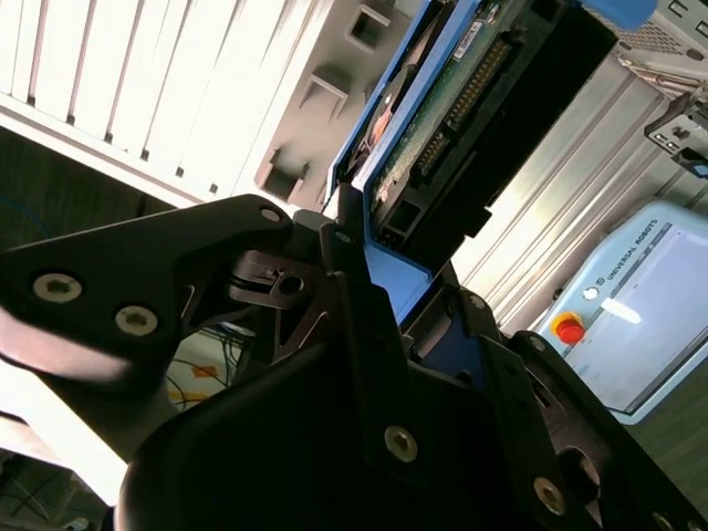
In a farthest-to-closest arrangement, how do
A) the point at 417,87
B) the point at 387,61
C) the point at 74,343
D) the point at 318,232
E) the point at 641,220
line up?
the point at 641,220
the point at 387,61
the point at 417,87
the point at 318,232
the point at 74,343

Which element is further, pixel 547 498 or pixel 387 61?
pixel 387 61

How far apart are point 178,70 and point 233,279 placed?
0.40 metres

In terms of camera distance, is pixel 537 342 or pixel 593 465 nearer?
pixel 593 465

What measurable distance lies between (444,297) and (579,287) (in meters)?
0.43

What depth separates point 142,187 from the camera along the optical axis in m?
0.49

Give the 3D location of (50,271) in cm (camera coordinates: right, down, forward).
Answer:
(-4.8, 0.1, 6.9)

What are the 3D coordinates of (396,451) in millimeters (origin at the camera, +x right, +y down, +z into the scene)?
(7, 28, 66)

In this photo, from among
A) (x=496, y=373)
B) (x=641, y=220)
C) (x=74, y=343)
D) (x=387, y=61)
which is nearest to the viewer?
(x=74, y=343)

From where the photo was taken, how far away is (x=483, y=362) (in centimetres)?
9.8

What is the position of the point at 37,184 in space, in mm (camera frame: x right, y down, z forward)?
(-992, -247, 1361)

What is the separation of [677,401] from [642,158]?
185.5 cm

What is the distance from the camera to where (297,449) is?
64 mm

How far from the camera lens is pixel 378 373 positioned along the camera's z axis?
77 mm

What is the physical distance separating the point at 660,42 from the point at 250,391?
0.35 m

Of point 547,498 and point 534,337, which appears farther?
point 534,337

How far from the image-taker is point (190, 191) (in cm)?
49.3

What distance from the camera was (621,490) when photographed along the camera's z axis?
0.284ft

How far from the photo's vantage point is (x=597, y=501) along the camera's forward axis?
0.09m

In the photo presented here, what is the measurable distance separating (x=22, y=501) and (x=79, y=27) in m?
2.43

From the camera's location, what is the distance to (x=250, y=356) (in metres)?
1.33

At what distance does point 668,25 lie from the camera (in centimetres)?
25.4

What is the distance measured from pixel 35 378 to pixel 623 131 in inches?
20.63
